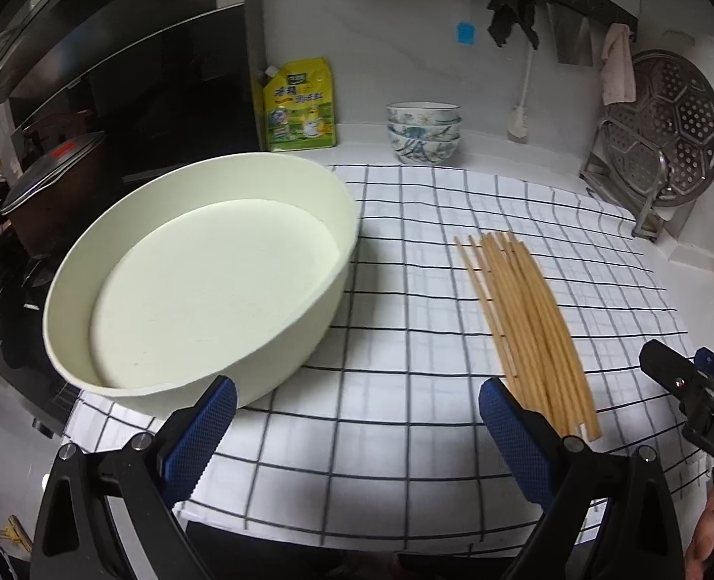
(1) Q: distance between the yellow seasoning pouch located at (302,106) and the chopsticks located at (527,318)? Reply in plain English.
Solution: The actual distance between the yellow seasoning pouch located at (302,106) and the chopsticks located at (527,318) is close to 49.1 centimetres.
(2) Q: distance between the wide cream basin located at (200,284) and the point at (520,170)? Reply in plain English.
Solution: The actual distance between the wide cream basin located at (200,284) and the point at (520,170) is close to 55.1 centimetres.
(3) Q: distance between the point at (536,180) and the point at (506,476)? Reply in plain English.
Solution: The actual distance between the point at (536,180) and the point at (506,476) is close to 50.3 centimetres.
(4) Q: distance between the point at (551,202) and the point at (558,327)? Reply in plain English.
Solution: The actual distance between the point at (551,202) and the point at (558,327) is close to 23.7 centimetres.
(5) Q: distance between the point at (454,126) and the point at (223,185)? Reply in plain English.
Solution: The actual distance between the point at (454,126) and the point at (223,185) is close to 33.0 centimetres.
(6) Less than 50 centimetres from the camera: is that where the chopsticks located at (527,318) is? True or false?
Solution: true
